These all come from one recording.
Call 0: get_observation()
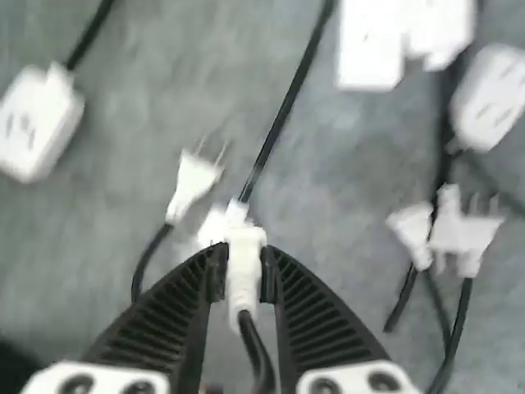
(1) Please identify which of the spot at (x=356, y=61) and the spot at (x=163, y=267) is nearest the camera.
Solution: The spot at (x=356, y=61)
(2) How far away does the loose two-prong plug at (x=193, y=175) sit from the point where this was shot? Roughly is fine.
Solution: 0.21 meters
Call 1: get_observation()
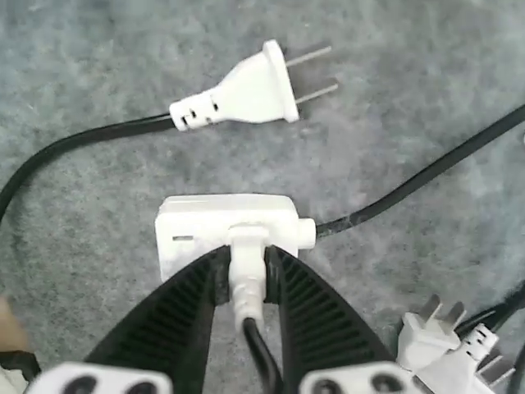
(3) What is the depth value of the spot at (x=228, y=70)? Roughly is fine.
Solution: 0.12 meters
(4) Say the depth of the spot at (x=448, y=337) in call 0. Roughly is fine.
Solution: 0.25 meters
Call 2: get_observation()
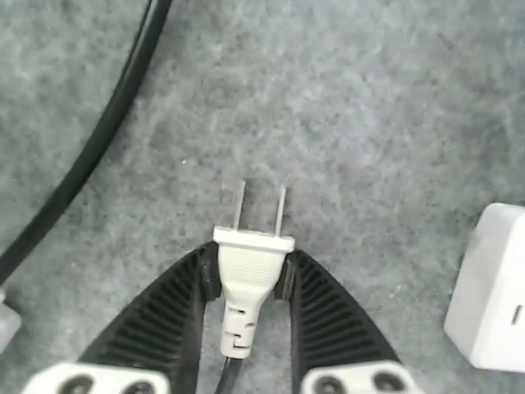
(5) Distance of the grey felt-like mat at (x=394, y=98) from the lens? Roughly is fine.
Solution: 0.10 meters
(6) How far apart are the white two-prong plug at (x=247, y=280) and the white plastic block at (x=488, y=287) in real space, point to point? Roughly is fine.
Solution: 0.07 meters
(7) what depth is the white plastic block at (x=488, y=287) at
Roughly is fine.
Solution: 0.11 meters
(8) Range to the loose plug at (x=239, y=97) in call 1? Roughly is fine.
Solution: 0.12 meters
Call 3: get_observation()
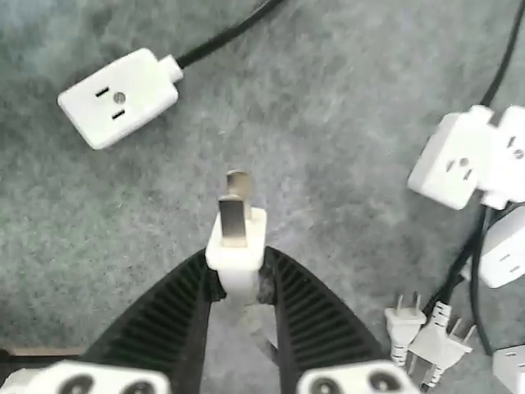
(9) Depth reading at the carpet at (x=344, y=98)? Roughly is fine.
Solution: 0.20 meters
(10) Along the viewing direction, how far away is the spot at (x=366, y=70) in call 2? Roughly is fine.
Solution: 0.10 meters
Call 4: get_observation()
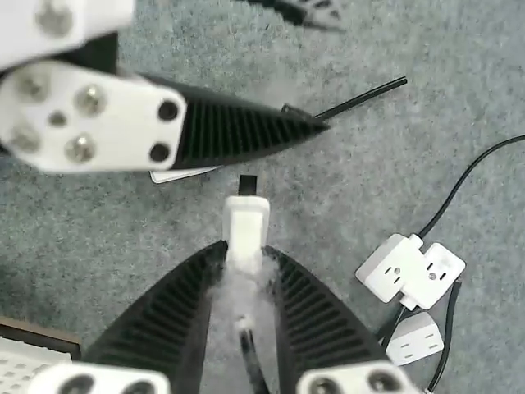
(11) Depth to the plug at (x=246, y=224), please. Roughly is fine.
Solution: 0.12 meters
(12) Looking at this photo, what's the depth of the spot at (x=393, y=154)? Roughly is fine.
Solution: 0.29 meters
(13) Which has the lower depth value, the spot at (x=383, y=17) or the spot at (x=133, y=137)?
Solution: The spot at (x=133, y=137)
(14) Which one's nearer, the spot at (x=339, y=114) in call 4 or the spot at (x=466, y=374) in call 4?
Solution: The spot at (x=339, y=114) in call 4
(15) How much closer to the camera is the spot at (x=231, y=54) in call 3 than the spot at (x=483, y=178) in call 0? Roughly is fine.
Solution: 0.03 meters
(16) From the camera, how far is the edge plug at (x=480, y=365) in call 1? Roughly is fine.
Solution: 0.18 meters
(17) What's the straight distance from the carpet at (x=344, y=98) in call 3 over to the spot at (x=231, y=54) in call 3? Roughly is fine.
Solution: 0.07 meters
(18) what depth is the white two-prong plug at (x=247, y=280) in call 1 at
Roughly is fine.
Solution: 0.12 meters
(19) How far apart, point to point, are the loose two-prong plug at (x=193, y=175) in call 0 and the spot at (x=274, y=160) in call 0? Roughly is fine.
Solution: 0.05 meters
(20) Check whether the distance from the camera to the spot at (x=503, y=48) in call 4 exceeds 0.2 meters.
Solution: Yes
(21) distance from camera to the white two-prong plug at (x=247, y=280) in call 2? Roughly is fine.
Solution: 0.11 meters
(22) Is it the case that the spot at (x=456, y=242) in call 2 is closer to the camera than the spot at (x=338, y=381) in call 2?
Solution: No
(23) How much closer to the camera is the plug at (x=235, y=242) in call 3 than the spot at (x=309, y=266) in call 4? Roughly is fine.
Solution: 0.19 meters
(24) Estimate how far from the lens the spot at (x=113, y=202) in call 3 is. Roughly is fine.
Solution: 0.20 meters
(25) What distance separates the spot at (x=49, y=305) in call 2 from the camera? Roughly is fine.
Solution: 0.12 meters
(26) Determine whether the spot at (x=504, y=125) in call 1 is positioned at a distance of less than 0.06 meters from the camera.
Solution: No
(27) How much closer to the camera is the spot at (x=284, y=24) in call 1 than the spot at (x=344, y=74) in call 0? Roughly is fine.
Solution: 0.08 meters
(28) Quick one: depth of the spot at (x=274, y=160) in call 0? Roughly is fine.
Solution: 0.21 meters
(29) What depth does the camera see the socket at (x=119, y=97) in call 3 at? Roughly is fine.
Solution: 0.17 meters
